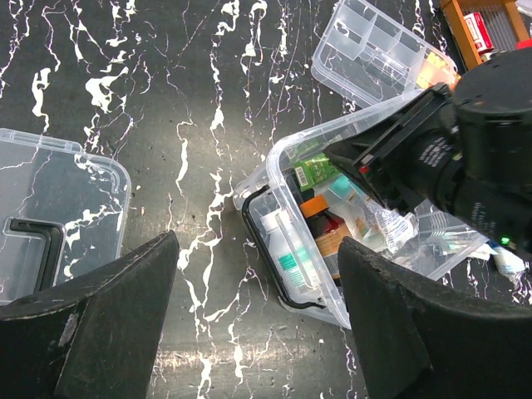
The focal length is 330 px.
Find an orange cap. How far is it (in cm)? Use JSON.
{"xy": [312, 207], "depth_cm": 35.4}
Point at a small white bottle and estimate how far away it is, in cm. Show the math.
Pixel: (302, 283)
Edges: (268, 213), (311, 299)
Apparent size = sqrt((311 - 268)^2 + (299 - 213)^2) = 96 px
Real size ≈ 9.6 cm
Depth = focal length * real size / apparent size = 330 * 9.6 / 96 = 33.0 cm
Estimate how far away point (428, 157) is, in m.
0.241
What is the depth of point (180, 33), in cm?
38.0
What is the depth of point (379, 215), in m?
0.360
